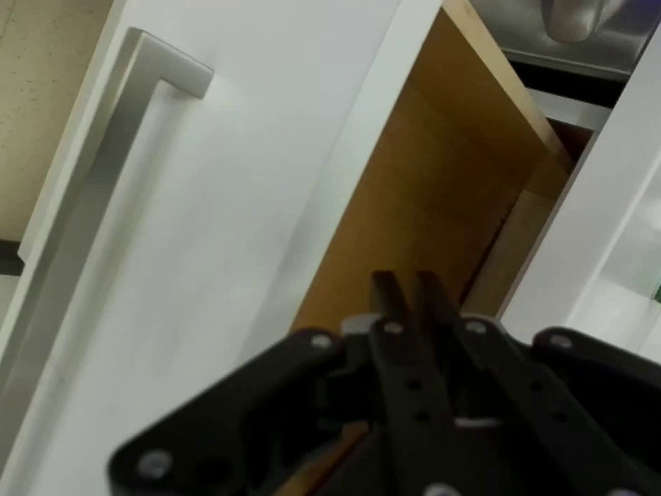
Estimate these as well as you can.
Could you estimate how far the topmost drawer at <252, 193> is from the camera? 6.9 inches
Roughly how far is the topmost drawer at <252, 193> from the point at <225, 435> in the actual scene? 3.9 inches
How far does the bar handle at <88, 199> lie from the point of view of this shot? 7.1 inches
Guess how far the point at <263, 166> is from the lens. 6.8 inches
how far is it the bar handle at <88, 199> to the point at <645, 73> 13.3 inches
